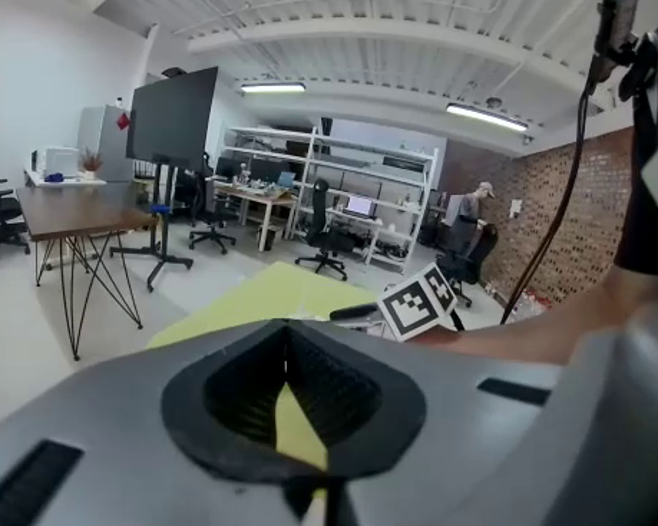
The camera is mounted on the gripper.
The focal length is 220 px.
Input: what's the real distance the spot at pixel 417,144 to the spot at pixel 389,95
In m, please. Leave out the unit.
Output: 2.23
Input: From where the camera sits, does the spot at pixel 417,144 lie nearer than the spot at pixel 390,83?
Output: nope
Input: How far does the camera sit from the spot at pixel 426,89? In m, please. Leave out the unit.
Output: 2.67
